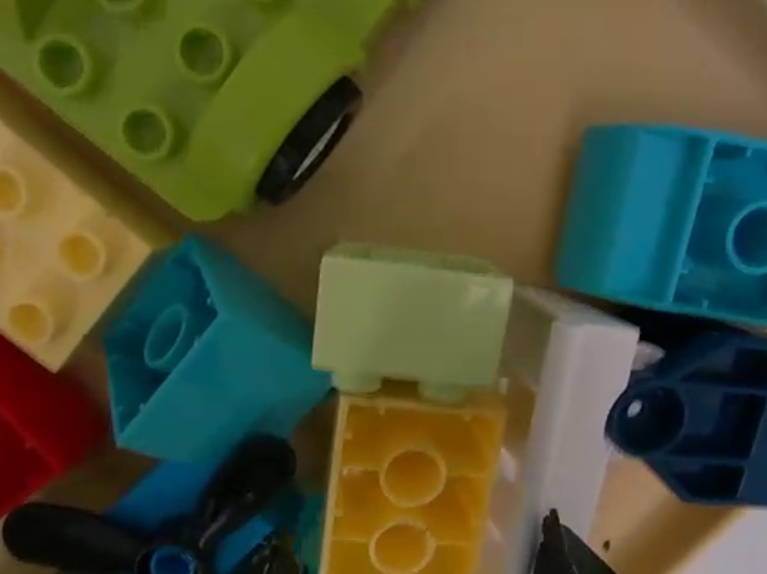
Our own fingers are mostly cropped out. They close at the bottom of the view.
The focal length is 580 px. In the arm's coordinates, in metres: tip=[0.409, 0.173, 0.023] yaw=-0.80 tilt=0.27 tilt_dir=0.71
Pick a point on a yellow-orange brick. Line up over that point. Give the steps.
Yellow-orange brick: at (404, 546)
Spot straight below the gripper: (408, 529)
Offset right in the picture: about 0.000 m
Offset up in the picture: about -0.004 m
Picture right, in the arm's axes = (cos(yaw), sin(yaw)) = (cos(-0.80), sin(-0.80)) = (0.697, -0.717)
Picture up, in the arm's axes = (-sin(yaw), cos(yaw)) = (0.717, 0.697)
Move = offset right * picture right + offset up * picture up = 0.000 * (0.697, -0.717) + (-0.004) * (0.717, 0.697) = (-0.003, -0.003) m
Target = tip + move = (0.409, 0.173) + (-0.003, -0.003) = (0.406, 0.170) m
Distance to move = sqrt((-0.003)^2 + (-0.003)^2) = 0.004 m
Lined up before the move (within 0.02 m)? 0.004 < 0.02, so yes
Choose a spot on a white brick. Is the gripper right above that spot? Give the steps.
White brick: at (587, 420)
Spot straight below the gripper: (408, 529)
Offset right in the picture: about 0.030 m
Offset up in the picture: about 0.022 m
Picture right, in the arm's axes = (cos(yaw), sin(yaw)) = (cos(-0.80), sin(-0.80)) = (0.697, -0.717)
Picture up, in the arm's axes = (-sin(yaw), cos(yaw)) = (0.717, 0.697)
Move = offset right * picture right + offset up * picture up = 0.030 * (0.697, -0.717) + 0.022 * (0.717, 0.697) = (0.037, -0.006) m
Target = tip + move = (0.409, 0.173) + (0.037, -0.006) = (0.446, 0.167) m
Distance to move = sqrt(0.037^2 + (-0.006)^2) = 0.037 m
Lined up (within 0.02 m)? 0.037 >= 0.02, so no
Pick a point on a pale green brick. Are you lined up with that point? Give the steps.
Pale green brick: at (413, 321)
Spot straight below the gripper: (408, 529)
Offset right in the picture: about 0.002 m
Offset up in the picture: about 0.039 m
Picture right, in the arm's axes = (cos(yaw), sin(yaw)) = (cos(-0.80), sin(-0.80)) = (0.697, -0.717)
Picture up, in the arm's axes = (-sin(yaw), cos(yaw)) = (0.717, 0.697)
Move = offset right * picture right + offset up * picture up = 0.002 * (0.697, -0.717) + 0.039 * (0.717, 0.697) = (0.029, 0.026) m
Target = tip + move = (0.409, 0.173) + (0.029, 0.026) = (0.438, 0.199) m
Distance to move = sqrt(0.029^2 + 0.026^2) = 0.039 m
Lined up (within 0.02 m)? 0.039 >= 0.02, so no
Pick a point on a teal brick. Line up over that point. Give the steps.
Teal brick: at (718, 227)
Spot straight below the gripper: (408, 529)
Offset right in the picture: about 0.061 m
Offset up in the picture: about 0.054 m
Picture right, in the arm's axes = (cos(yaw), sin(yaw)) = (cos(-0.80), sin(-0.80)) = (0.697, -0.717)
Picture up, in the arm's axes = (-sin(yaw), cos(yaw)) = (0.717, 0.697)
Move = offset right * picture right + offset up * picture up = 0.061 * (0.697, -0.717) + 0.054 * (0.717, 0.697) = (0.081, -0.006) m
Target = tip + move = (0.409, 0.173) + (0.081, -0.006) = (0.490, 0.167) m
Distance to move = sqrt(0.081^2 + (-0.006)^2) = 0.081 m
Lined up before the move (within 0.02 m)? 0.081 >= 0.02, so no
